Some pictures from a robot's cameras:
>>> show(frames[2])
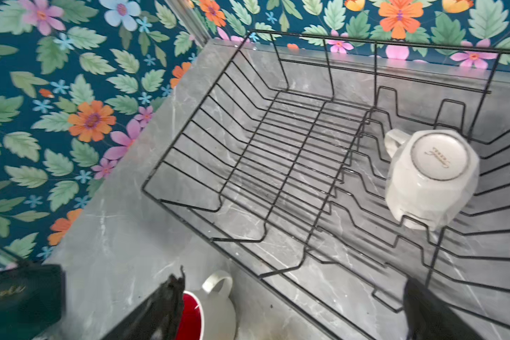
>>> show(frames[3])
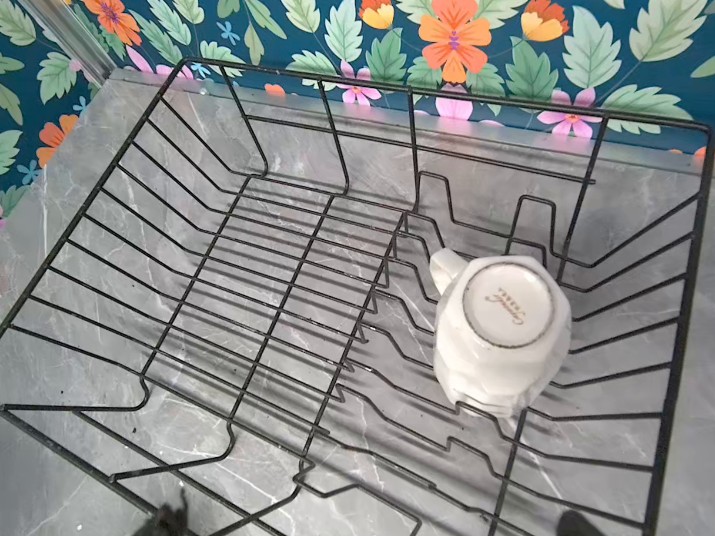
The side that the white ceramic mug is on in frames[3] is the right.
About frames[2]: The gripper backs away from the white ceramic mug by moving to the left.
